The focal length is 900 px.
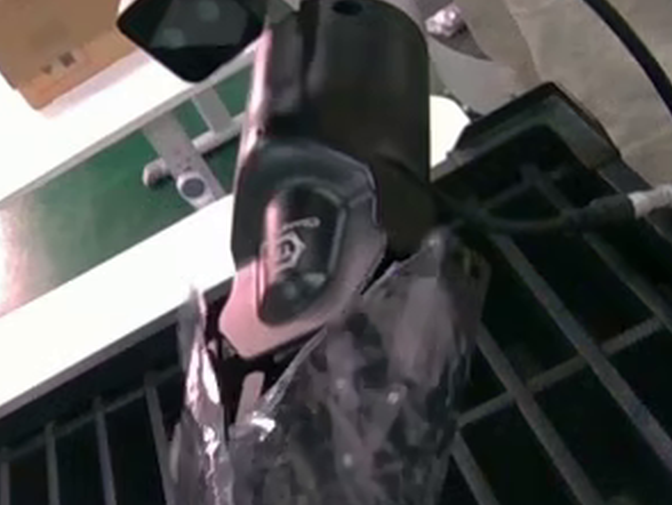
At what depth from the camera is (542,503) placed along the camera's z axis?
482mm

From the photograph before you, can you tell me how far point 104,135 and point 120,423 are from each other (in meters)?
0.654

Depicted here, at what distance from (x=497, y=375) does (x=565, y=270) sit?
0.093 metres

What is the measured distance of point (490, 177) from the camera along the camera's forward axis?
0.579 meters

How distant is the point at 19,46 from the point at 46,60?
0.043m

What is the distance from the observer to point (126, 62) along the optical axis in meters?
1.279

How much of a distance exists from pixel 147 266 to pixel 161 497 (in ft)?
1.222

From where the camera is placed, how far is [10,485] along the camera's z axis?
0.565 m

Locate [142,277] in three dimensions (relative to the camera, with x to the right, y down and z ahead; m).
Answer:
(-0.187, 0.024, 0.858)

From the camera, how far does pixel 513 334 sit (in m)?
0.534

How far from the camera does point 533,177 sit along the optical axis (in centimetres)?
57.5

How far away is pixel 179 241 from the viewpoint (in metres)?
0.879

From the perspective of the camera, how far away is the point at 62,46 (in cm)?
125.7

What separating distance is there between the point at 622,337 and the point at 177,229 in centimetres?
52.6

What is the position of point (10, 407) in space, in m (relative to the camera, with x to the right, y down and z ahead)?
(-0.223, 0.107, 0.587)

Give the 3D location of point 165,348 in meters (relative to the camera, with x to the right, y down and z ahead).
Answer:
(-0.113, 0.064, 0.585)

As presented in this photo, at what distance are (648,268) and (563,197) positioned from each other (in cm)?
7.4

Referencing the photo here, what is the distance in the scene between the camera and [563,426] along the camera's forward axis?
1.553ft
